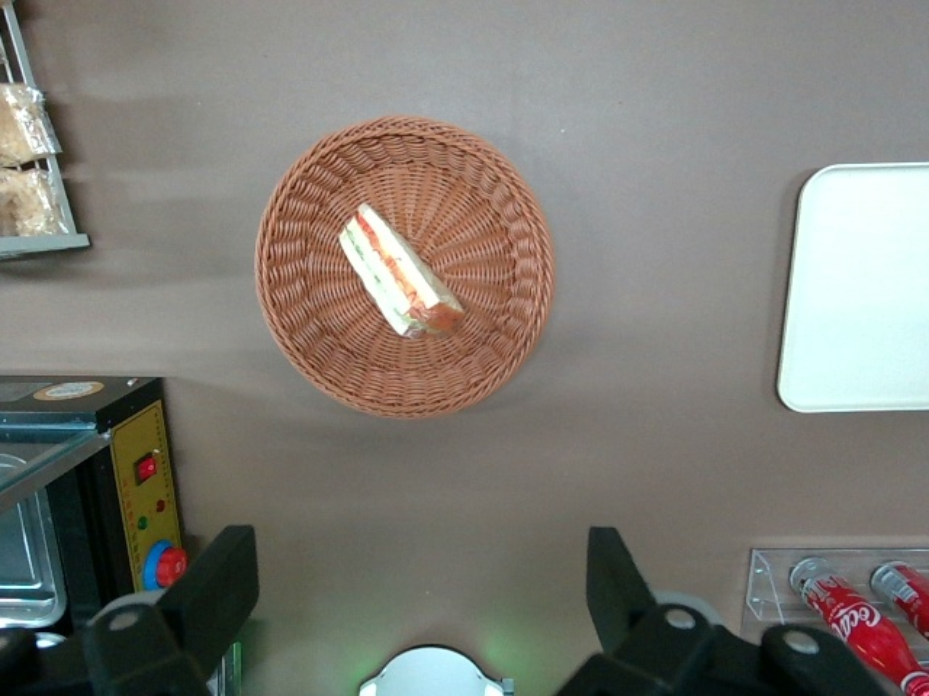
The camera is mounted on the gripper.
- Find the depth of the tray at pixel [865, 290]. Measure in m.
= 0.601
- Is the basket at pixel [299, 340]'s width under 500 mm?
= yes
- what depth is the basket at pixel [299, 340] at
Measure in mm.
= 583
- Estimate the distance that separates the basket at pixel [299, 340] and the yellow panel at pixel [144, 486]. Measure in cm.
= 23.3
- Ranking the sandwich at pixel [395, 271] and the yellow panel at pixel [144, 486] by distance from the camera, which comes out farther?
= yellow panel
